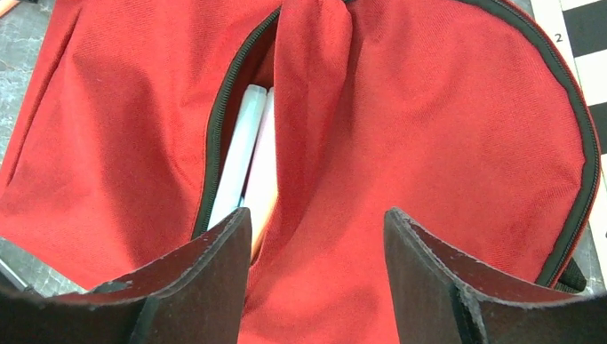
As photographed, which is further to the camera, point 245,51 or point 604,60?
point 604,60

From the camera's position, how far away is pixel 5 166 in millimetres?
314

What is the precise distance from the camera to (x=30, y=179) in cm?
26.9

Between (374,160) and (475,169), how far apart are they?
0.07m

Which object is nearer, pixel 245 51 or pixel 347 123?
pixel 245 51

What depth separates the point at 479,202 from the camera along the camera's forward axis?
241mm

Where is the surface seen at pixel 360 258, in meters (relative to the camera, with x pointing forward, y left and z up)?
(0.269, -0.040, -0.061)

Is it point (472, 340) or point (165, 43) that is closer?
point (472, 340)

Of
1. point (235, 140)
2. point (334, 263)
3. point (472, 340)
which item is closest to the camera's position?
point (472, 340)

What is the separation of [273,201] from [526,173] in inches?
6.07

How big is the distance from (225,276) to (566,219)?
198mm

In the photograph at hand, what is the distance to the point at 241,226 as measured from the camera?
0.419 ft

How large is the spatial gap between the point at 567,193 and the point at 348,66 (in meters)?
0.15

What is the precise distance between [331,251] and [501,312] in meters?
0.22

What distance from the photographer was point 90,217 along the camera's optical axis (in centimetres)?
23.9

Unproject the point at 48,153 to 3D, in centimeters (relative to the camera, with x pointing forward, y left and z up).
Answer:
(26.6, 17.2, 1.3)

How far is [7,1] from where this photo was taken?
1.492 feet

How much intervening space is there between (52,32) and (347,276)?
300mm

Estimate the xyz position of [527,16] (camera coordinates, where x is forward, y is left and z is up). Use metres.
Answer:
(0.214, -0.129, 0.090)

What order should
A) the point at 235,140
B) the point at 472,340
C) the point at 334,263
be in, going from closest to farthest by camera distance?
the point at 472,340 → the point at 235,140 → the point at 334,263

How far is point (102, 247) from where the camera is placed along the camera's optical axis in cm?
24.2

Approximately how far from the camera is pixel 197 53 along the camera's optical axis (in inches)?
9.54

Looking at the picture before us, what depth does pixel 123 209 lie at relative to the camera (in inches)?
9.46
